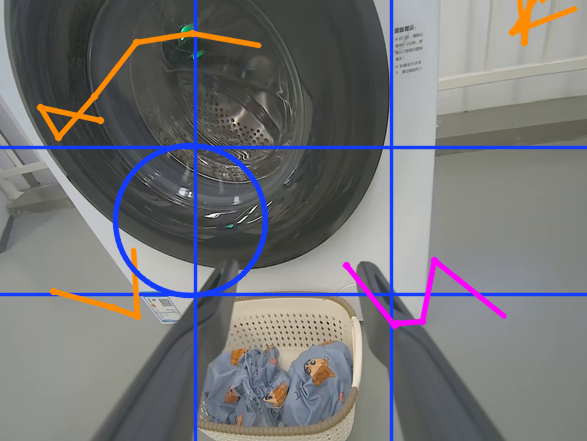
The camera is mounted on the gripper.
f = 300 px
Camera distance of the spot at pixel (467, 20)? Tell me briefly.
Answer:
About 99.4cm.
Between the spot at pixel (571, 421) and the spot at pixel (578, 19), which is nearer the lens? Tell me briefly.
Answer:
It's the spot at pixel (571, 421).
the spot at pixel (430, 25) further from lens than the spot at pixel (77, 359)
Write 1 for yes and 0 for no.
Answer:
0
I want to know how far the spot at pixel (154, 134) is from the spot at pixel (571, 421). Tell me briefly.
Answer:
It's about 72.8cm.
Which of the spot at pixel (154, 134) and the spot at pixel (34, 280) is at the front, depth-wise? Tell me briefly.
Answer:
Closer: the spot at pixel (154, 134)
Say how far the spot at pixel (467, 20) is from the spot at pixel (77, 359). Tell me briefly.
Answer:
Around 149.4cm.
